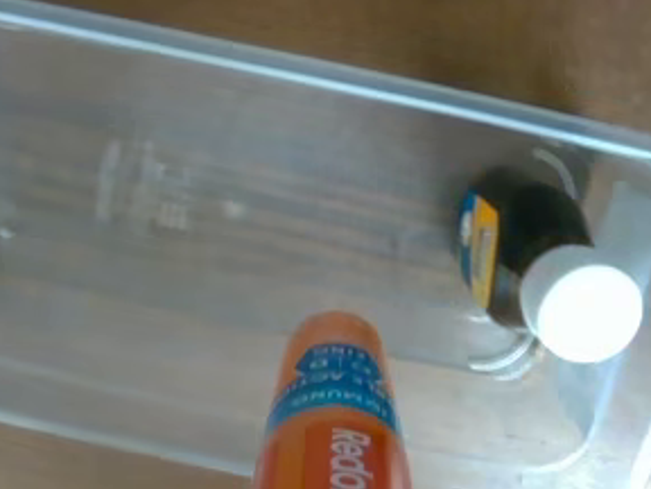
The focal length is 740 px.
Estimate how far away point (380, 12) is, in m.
0.29
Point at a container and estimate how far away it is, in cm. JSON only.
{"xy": [37, 202], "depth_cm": 32.6}
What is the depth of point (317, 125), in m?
0.31
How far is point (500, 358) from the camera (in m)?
0.33
